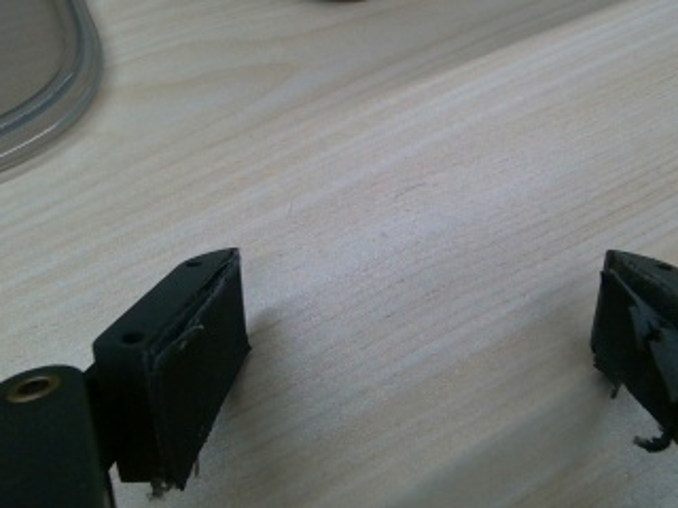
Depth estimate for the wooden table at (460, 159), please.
I'd estimate 4.9 inches.

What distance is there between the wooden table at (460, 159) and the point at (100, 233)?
3.8 inches or so.

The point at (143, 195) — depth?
About 5.0 inches from the camera.

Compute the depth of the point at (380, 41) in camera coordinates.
That's 5.9 inches.

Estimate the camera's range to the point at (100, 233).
The point at (100, 233) sits about 4.8 inches away.

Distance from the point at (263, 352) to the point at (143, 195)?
roughly 2.2 inches

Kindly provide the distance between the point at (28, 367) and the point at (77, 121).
Looks like 2.9 inches.

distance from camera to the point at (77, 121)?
Its depth is about 5.6 inches.

